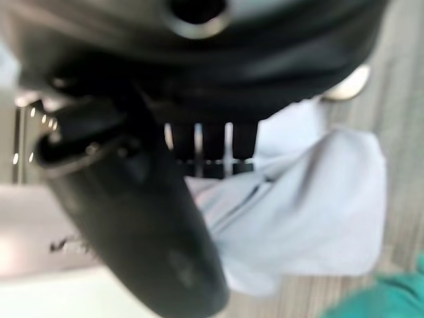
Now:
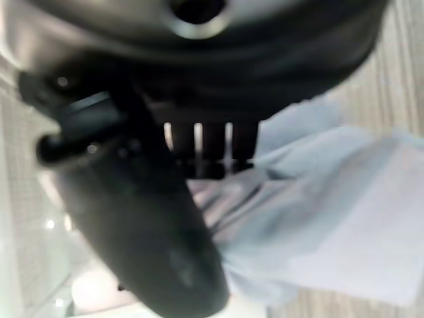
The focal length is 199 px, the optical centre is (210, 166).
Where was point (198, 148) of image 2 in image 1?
moved
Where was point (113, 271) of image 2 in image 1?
on the gripper
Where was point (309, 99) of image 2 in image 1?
on the gripper
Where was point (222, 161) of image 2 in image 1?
moved
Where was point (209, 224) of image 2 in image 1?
moved
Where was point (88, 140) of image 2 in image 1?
on the gripper
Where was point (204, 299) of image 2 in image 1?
on the gripper
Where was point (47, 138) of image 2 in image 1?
on the gripper
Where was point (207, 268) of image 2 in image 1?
on the gripper
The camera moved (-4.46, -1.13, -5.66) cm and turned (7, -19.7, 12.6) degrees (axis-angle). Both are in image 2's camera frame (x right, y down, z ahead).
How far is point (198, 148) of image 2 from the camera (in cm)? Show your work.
Match in image 1: it moved, so can't triangulate
Estimated depth ≈ 10.5 cm
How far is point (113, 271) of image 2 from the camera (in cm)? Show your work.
Match in image 1: it moves with the camera, so can't triangulate
Estimated depth ≈ 6.9 cm
